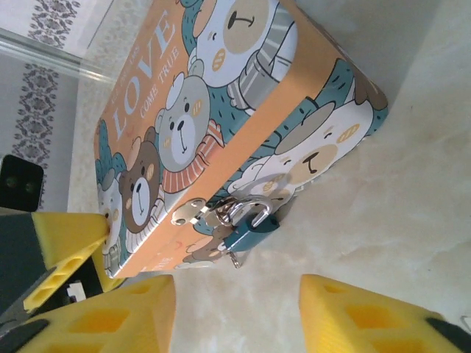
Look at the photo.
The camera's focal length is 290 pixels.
the depth move for the padlock near (248, 232) to reach the orange LOVE box near (221, 89), relative to the camera, is closer
Along the camera's depth axis, the orange LOVE box near (221, 89) relative to the key near (234, 258) is closer.
Sliding the padlock near (248, 232) over to the orange LOVE box near (221, 89) would move it in the image in this vertical direction: up.
Vertical direction of the orange LOVE box near (221, 89) from the key near (234, 258) in the frame: up
